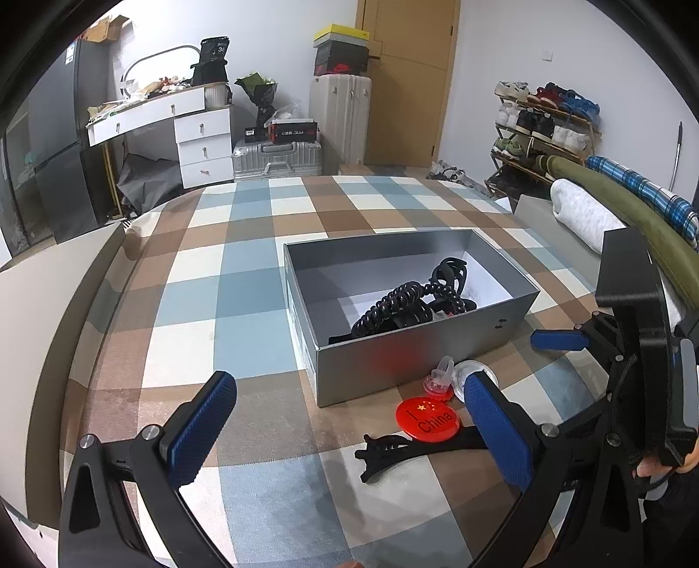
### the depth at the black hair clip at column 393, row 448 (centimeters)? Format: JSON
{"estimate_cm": 13.9}

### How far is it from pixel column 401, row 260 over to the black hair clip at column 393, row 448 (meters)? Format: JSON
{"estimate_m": 0.157}

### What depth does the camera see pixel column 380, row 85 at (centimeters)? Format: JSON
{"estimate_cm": 162.7}

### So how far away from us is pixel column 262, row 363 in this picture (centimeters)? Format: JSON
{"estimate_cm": 18.8}

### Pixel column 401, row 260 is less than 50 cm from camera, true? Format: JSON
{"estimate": true}

